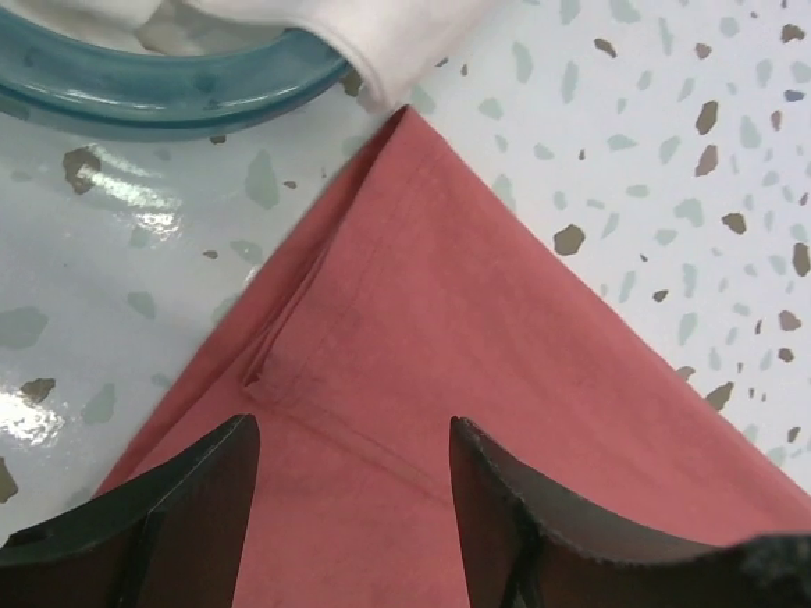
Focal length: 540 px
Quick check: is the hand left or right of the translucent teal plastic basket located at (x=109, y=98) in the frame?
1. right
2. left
1. right
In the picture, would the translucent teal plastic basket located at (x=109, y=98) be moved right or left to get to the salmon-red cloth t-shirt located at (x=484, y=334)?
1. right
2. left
1. right
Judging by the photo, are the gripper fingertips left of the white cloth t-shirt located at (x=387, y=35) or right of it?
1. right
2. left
2. left
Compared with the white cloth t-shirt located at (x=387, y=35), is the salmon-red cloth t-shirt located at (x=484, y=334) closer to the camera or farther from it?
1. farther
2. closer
1. farther
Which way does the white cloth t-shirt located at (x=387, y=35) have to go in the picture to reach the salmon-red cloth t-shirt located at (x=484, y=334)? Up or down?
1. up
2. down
2. down
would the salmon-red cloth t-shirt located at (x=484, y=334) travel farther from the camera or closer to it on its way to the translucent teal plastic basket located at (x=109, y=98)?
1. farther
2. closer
2. closer
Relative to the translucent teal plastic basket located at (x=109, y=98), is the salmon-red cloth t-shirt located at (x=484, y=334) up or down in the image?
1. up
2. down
2. down
